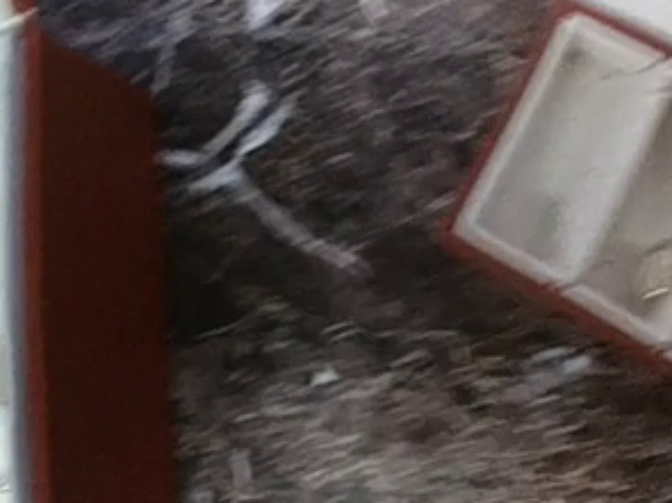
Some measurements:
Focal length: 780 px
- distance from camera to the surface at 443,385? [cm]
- I'd say 18.1 centimeters.
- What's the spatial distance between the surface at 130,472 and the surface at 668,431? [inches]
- Close to 4.9 inches.
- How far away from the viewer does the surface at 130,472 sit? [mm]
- It's 175 millimeters away.
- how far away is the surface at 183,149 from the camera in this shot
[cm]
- Looks like 20.5 centimeters.
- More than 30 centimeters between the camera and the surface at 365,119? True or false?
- false
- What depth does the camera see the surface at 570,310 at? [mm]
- Depth: 162 millimeters.
